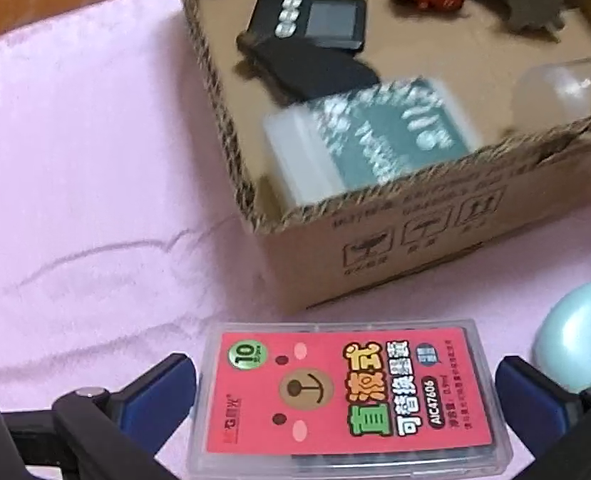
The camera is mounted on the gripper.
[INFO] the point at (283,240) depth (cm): 16.9
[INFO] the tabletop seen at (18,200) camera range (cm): 27.2
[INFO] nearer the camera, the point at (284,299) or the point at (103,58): point at (284,299)
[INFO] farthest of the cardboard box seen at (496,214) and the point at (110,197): point at (110,197)
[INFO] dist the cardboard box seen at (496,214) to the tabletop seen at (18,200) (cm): 24.9
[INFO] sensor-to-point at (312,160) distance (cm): 19.9
